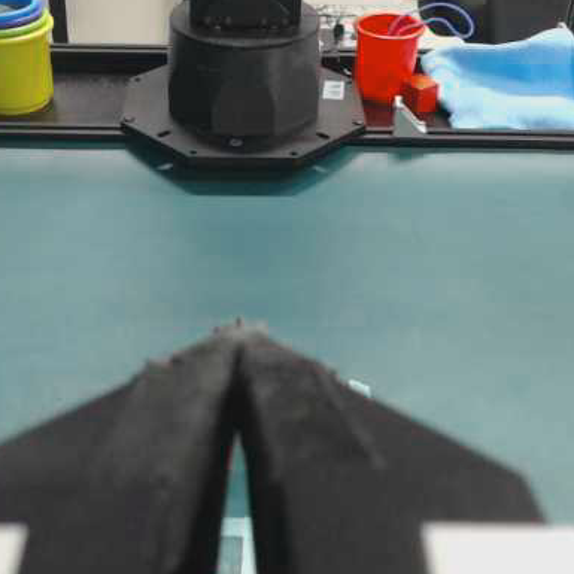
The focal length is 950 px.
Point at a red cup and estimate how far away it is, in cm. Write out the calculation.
Location: (385, 54)
Edge pixels: (357, 50), (415, 64)
Span in pixels = sqrt((415 - 357)^2 + (64 - 50)^2) = 60 px
Actual span: about 5.0 cm
Distance = focal length * actual span / span in pixels = 950 * 5.0 / 60 = 79.2 cm
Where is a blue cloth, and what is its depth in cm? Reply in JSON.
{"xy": [521, 81], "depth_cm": 83.7}
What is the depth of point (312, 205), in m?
0.70
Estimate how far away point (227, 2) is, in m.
0.67
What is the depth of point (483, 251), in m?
0.66
